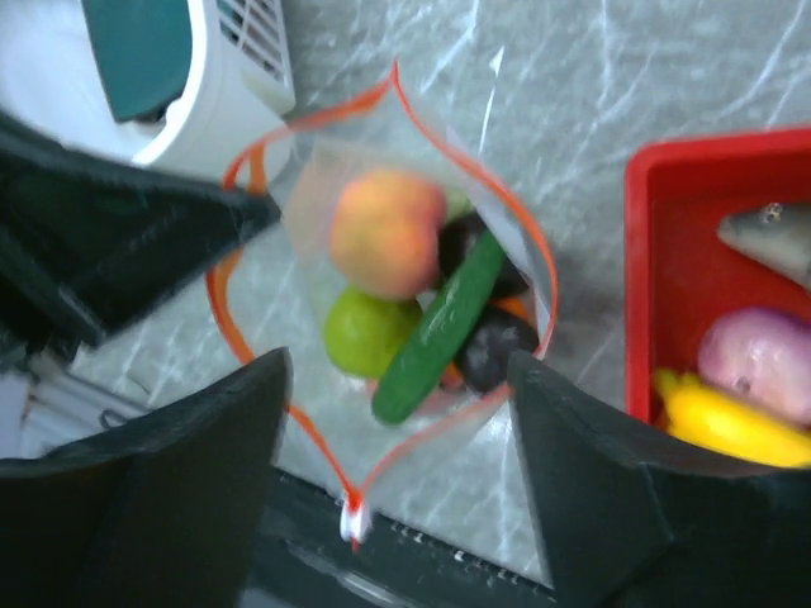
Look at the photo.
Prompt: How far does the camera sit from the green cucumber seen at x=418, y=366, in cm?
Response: The green cucumber seen at x=418, y=366 sits about 28.8 centimeters away.

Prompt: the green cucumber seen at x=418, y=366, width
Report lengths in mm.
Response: Maybe 28 millimeters.

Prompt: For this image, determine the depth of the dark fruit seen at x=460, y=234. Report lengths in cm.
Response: 29.9 centimeters from the camera.

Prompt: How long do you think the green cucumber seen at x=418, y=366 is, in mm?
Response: It measures roughly 124 millimeters.

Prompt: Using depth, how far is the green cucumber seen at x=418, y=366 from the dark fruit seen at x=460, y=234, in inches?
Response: ~3.2 inches

